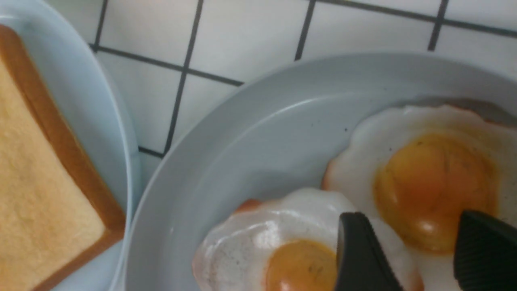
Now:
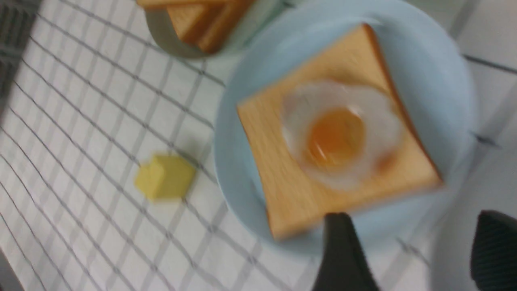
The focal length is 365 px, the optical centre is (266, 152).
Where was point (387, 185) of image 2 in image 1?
[49, 242]
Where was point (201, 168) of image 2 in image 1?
out of view
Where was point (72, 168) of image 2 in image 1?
out of view
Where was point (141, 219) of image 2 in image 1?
out of view
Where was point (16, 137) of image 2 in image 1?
out of view
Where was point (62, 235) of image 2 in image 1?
out of view
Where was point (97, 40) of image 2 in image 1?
out of view
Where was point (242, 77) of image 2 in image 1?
out of view
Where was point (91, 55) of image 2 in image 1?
out of view
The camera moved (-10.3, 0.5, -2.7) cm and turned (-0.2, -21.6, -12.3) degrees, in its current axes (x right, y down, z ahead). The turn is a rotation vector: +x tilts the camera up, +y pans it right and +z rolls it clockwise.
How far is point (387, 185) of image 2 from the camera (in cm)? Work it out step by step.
Same point in image 1: (49, 242)
Lens distortion: small
With the camera's turn undone = (49, 242) rotated by (0.2, 21.6, 12.3) degrees = (195, 200)
Disparity in x = 195 - 387 = -192 px
Pixels from centre = 195 - 266 = -71 px
Depth = (focal length * move right - pixels from centre * move ahead) / disparity = (365 * (-10.3) - (-71) * (-2.7)) / (-192) = (-3759.5 - 191.7) / (-192) = -3951.2 / (-192) = 20.6 cm
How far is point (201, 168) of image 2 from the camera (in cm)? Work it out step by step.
Same point in image 1: out of view, so can't triangulate
Depth ≈ 33.3 cm
